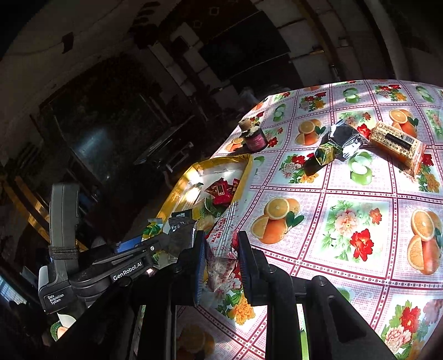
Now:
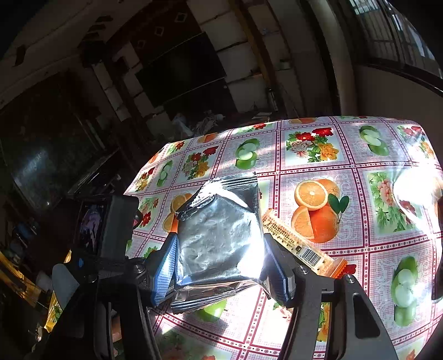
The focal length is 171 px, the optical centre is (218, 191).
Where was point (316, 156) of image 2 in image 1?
[395, 98]
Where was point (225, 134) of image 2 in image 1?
[327, 85]
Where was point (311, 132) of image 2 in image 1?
[388, 86]
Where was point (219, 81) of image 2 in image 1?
[283, 56]
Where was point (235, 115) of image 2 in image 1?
hidden
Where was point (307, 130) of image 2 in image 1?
[385, 85]
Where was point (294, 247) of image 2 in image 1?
[399, 135]
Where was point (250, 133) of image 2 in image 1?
[347, 85]
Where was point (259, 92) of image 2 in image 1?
[323, 68]
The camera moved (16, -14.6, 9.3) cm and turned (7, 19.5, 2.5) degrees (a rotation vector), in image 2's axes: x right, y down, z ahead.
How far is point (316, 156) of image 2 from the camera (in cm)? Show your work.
In image 1: (395, 98)
Lens distortion: too large to triangulate
Estimated depth ≈ 23.7 cm
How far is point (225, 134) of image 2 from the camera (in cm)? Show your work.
In image 1: (327, 85)
Lens distortion: too large to triangulate
Estimated depth ≈ 40.8 cm
